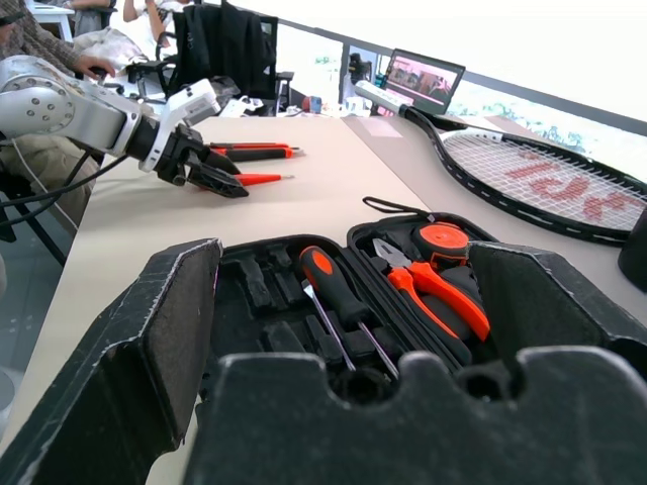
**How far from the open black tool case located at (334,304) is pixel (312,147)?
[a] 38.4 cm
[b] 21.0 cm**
[a]

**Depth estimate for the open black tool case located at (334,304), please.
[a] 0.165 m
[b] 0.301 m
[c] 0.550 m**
[b]

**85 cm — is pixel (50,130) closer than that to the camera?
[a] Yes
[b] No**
[a]

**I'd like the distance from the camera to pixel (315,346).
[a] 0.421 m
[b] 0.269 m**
[b]

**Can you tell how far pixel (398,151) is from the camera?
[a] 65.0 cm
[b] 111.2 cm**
[a]

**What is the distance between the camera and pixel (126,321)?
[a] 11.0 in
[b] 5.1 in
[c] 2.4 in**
[c]

